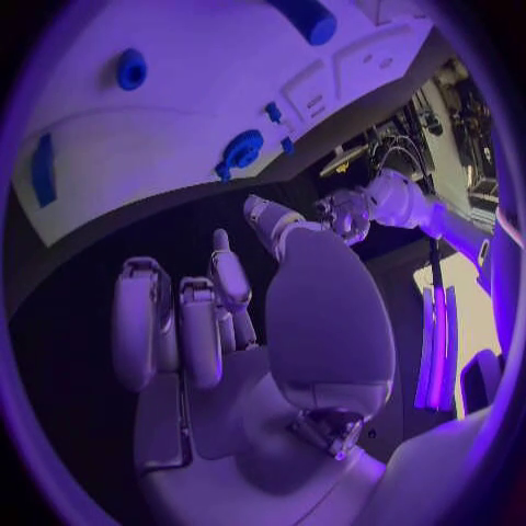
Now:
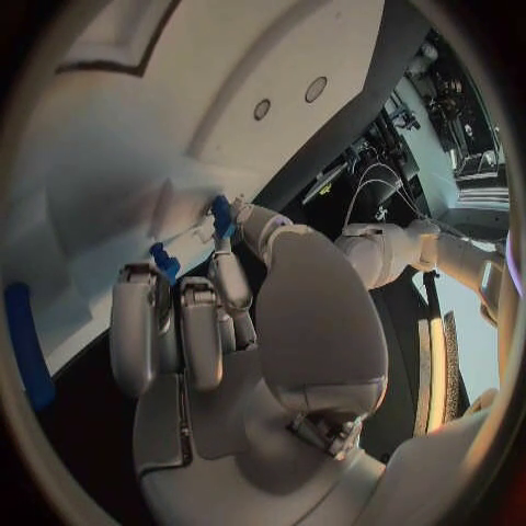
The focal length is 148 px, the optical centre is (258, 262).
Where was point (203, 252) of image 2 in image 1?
[265, 158]
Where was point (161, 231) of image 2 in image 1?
[291, 91]
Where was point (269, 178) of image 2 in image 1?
[333, 110]
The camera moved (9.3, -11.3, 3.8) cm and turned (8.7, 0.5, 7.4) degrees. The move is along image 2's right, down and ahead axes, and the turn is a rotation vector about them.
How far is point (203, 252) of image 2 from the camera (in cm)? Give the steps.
Same point in image 1: (265, 158)
Lens distortion: too large to triangulate
Depth by eye ≈ 26.1 cm
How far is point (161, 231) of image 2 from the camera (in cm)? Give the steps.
Same point in image 1: (291, 91)
Lens distortion: too large to triangulate
Depth by eye ≈ 10.2 cm
